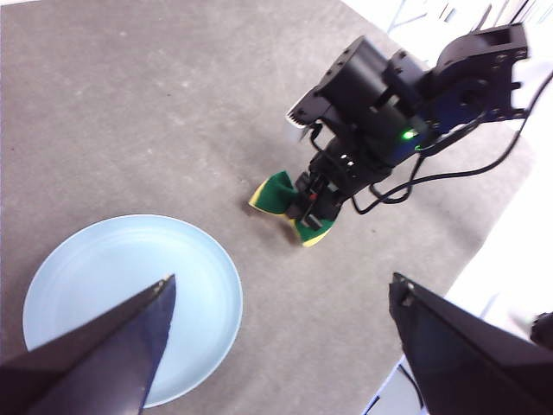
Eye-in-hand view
Q: How far away from the fingertips is the sponge located at 273,196? I need it in cm.
A: 36.9
Q: How far away from the fingertips is the plate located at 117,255? I need it in cm.
A: 34.7
